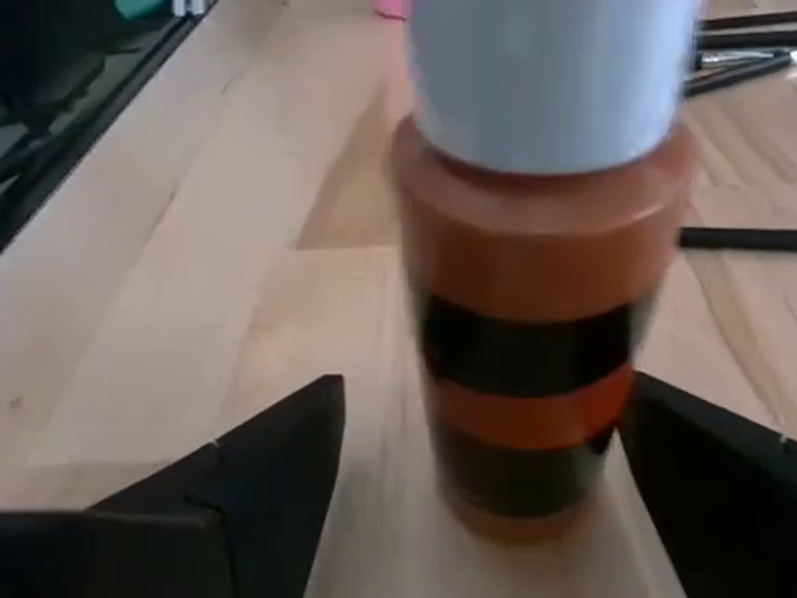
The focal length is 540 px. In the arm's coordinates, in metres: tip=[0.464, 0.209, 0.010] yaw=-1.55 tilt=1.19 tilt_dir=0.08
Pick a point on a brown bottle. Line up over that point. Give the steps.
Brown bottle: at (555, 259)
Going straight down, the gripper lands at: (496, 432)
Offset right in the image ~ 0.008 m
Offset up in the image ~ -0.024 m (measured parallel to the ground, though from here the point appears above the landing spot)
Image right, in the arm's axes = (cos(yaw), sin(yaw)) = (cos(-1.55), sin(-1.55)) = (0.021, -1.000)
Image up, in the arm's axes = (-sin(yaw), cos(yaw)) = (1.000, 0.021)
Move = offset right * image right + offset up * image up = 0.008 * (0.021, -1.000) + (-0.024) * (1.000, 0.021) = (-0.024, -0.009) m
New position = tip + move = (0.464, 0.209) + (-0.024, -0.009) = (0.440, 0.200) m
Length of the move = sqrt((-0.024)**2 + (-0.009)**2) = 0.026 m
Lined up before moving (within 0.02 m)? 0.026 >= 0.02, so no
